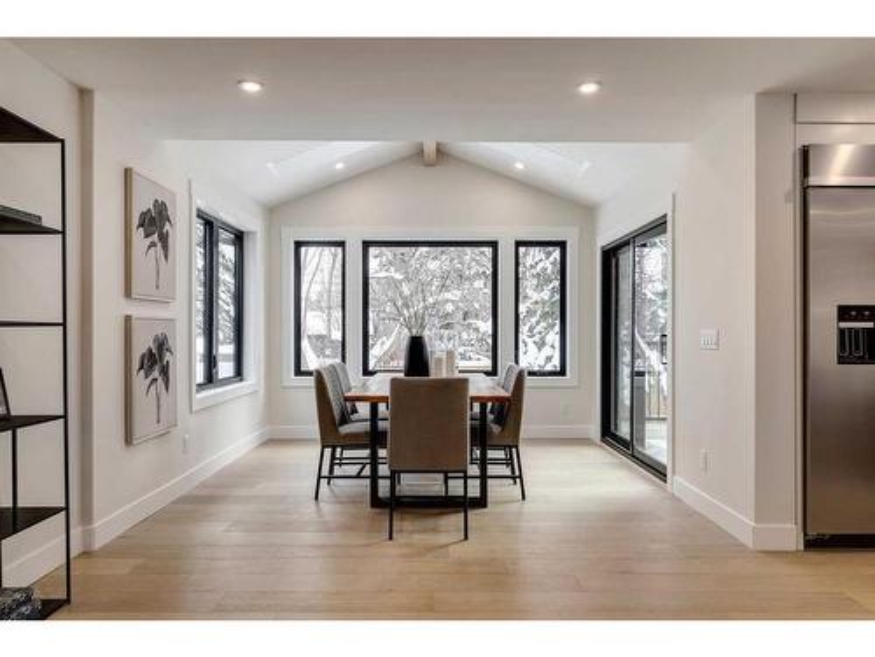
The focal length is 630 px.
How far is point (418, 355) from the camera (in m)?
4.488
